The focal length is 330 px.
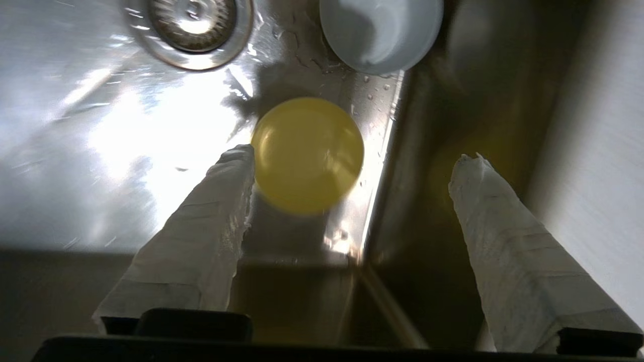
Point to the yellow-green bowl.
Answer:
[308, 153]

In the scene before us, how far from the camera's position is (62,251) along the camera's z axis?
0.35 metres

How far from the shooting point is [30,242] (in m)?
0.34

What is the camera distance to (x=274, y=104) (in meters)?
0.36
